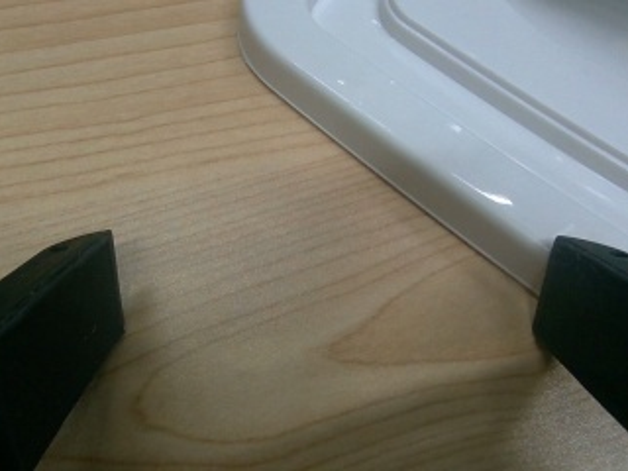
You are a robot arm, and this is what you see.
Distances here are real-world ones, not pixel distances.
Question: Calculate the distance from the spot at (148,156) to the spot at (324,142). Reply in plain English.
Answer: I'd say 1.9 inches.

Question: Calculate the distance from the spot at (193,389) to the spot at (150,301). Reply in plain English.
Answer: I'd say 0.9 inches.

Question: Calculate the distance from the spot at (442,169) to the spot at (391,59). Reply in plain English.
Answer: I'd say 1.9 inches.

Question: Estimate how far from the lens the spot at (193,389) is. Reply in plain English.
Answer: About 3.6 inches from the camera.

